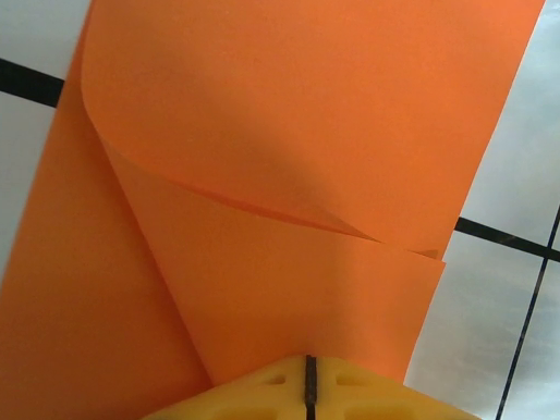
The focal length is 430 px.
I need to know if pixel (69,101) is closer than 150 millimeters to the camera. yes
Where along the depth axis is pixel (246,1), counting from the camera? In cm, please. Roughly 7.2 centimeters from the viewpoint.
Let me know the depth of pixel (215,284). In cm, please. It's 7.7 centimeters away.
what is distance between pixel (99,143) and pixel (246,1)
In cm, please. Straight line: 3.3 centimeters.
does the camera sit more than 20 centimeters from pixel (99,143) no
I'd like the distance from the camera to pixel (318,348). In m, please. It's roughly 0.094 meters from the lens.
